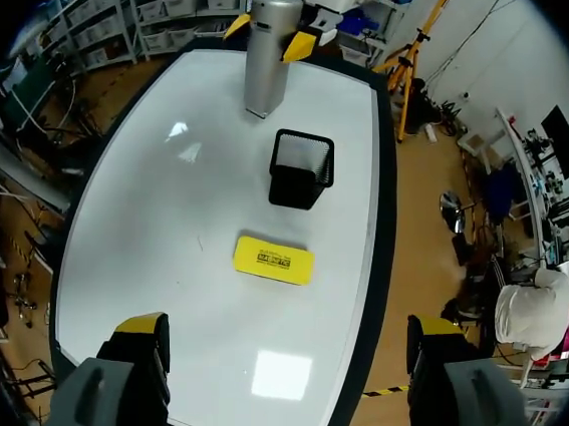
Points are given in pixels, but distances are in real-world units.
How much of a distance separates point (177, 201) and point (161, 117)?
0.722ft

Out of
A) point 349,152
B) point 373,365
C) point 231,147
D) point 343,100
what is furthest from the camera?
point 373,365

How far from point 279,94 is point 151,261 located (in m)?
0.321

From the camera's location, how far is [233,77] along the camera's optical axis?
1.425ft

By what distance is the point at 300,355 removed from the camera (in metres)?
0.267

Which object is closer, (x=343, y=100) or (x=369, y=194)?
(x=369, y=194)

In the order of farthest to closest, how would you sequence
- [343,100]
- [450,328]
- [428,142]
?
[428,142] → [343,100] → [450,328]

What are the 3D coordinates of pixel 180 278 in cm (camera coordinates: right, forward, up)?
(-16.0, 28.3, -9.7)

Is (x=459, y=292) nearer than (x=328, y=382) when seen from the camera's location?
No

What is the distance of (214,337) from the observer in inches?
10.28

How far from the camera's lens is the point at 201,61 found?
45.3cm

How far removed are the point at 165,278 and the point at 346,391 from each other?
14.01 inches

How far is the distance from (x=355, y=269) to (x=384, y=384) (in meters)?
1.257

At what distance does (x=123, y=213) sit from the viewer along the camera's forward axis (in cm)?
30.1

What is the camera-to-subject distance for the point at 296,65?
480mm

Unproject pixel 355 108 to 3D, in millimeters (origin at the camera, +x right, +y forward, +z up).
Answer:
(169, 446, 254)

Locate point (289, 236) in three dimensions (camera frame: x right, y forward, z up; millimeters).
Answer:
(8, 326, -36)

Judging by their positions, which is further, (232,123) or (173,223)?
(232,123)

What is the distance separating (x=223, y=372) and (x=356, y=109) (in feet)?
1.942

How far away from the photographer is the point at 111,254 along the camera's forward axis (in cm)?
27.5

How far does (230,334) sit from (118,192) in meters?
0.324

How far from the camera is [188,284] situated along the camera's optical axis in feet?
0.926

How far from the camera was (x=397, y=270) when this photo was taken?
45.70 inches
